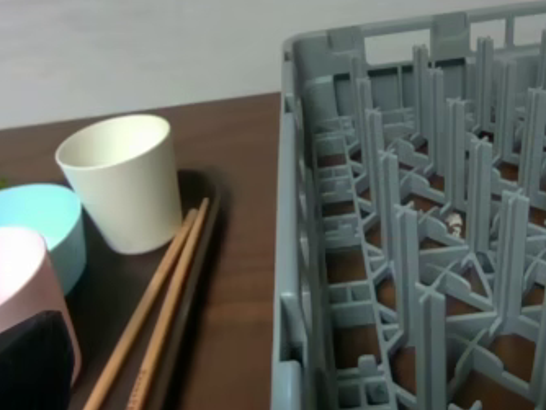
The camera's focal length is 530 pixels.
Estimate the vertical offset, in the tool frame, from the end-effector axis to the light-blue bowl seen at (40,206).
Down: 4.7 in.
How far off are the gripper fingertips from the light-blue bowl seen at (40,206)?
Roughly 14.1 in.
